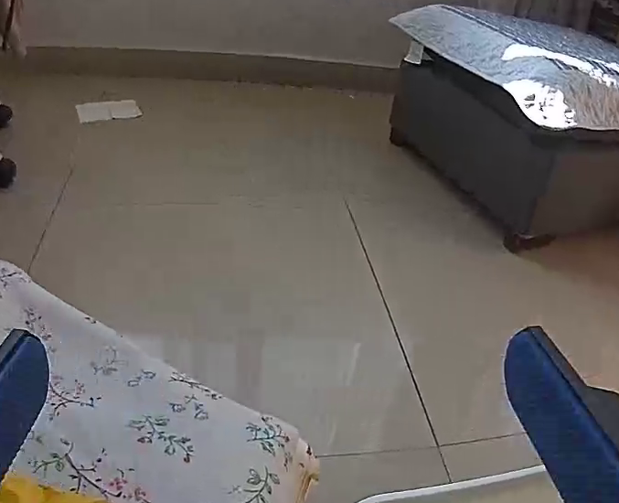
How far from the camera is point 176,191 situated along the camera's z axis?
1.13 metres

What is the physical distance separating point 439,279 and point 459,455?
384 millimetres

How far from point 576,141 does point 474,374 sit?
0.49 meters

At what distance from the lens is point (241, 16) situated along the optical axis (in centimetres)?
163.0

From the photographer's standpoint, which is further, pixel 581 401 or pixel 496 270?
pixel 496 270

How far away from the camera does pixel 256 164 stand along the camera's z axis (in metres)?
1.27

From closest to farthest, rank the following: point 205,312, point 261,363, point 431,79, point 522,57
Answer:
point 261,363 → point 205,312 → point 522,57 → point 431,79

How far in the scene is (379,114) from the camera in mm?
1637

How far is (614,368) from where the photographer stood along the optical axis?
2.752ft

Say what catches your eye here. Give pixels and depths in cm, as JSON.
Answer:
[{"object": "grey bench", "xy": [545, 122], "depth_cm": 88.9}]

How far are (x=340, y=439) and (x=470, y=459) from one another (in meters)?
0.17

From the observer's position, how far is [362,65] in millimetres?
1766

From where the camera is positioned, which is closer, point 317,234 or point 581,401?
point 581,401

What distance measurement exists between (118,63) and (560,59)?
1.30 m

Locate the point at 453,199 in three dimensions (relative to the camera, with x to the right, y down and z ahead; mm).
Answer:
(326, -112, 1250)

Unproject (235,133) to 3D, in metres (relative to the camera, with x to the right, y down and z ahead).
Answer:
(-0.187, -0.295, 1.395)

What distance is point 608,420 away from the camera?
82 mm

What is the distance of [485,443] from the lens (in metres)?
0.70
